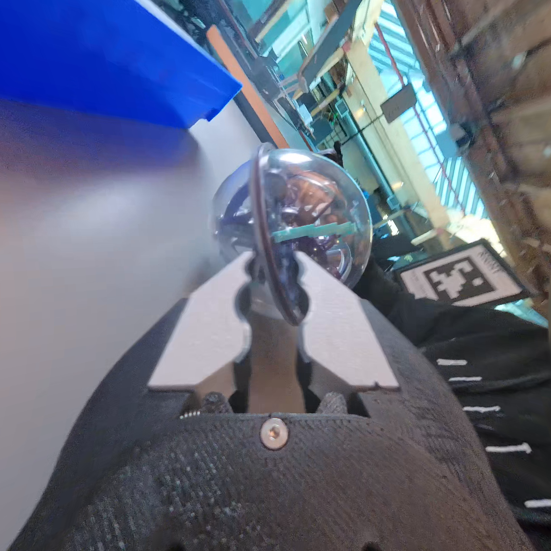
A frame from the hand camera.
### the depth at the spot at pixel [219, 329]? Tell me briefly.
The spot at pixel [219, 329] lies at roughly 8 cm from the camera.

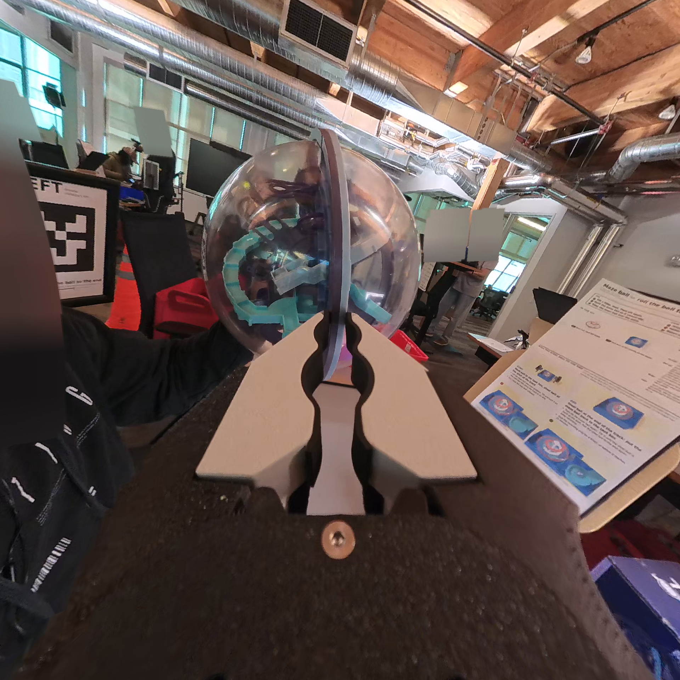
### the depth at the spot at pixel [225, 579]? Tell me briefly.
The spot at pixel [225, 579] lies at roughly 4 cm from the camera.

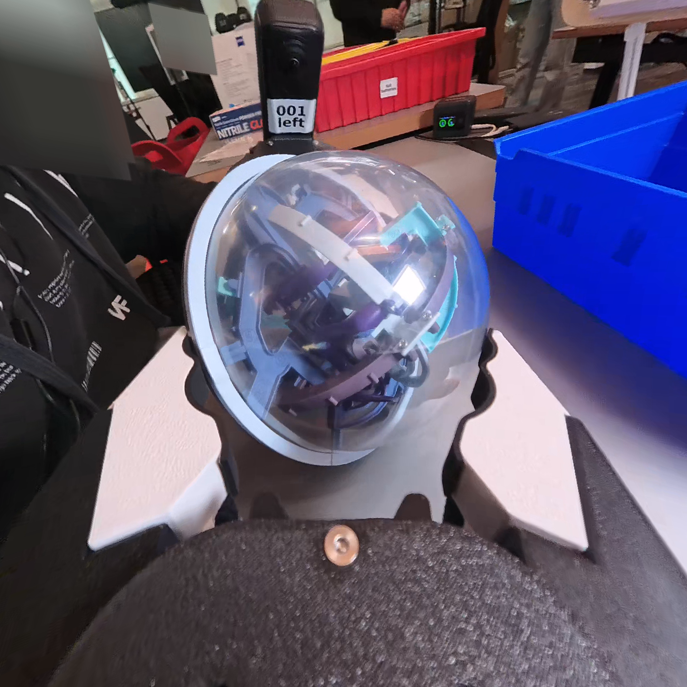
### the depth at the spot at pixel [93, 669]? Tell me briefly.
The spot at pixel [93, 669] lies at roughly 4 cm from the camera.

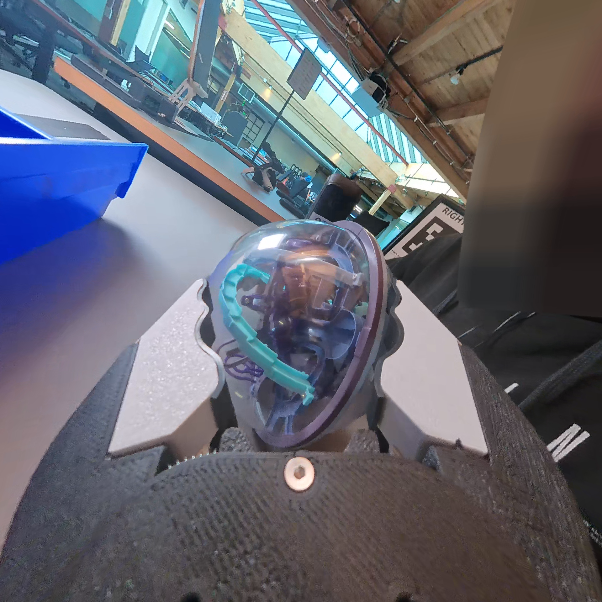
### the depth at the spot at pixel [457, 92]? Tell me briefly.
The spot at pixel [457, 92] lies at roughly 402 cm from the camera.

